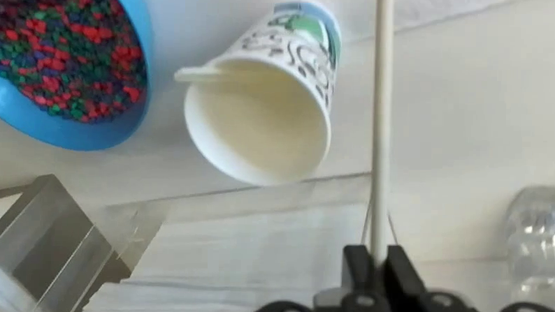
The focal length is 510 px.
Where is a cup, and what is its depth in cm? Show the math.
Position in the image: (257, 110)
Opposite edges: (251, 183), (269, 13)
Size in the image = √((269 - 251)² + (183 - 13)²) = 171 px
Actual size ≈ 10.7 cm
Distance = focal length · actual size / size in the image = 510 · 10.7 / 171 = 31.9 cm
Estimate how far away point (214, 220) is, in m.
0.52
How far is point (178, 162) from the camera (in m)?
0.49
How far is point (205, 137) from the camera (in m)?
0.32
